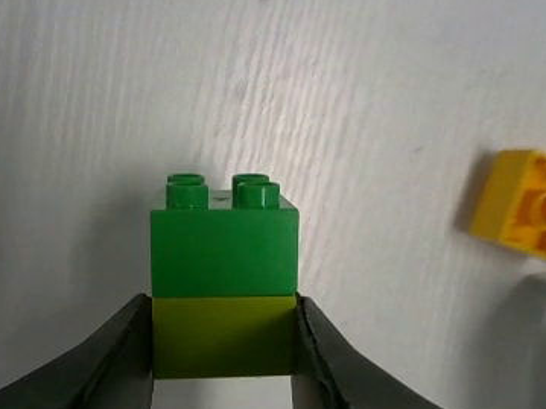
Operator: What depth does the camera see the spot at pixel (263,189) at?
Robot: Maybe 12.8 cm.
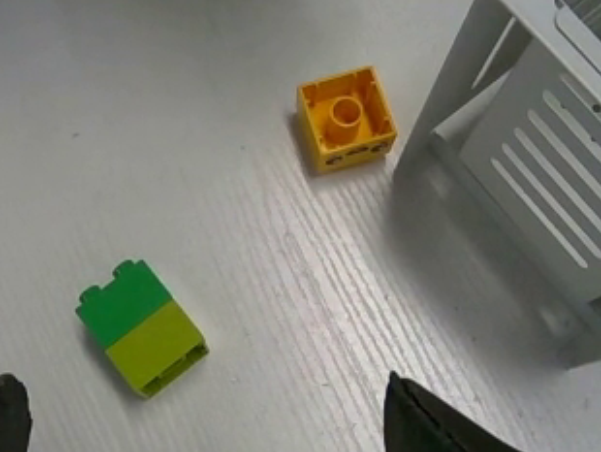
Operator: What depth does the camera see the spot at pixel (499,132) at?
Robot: Maybe 26.6 cm.
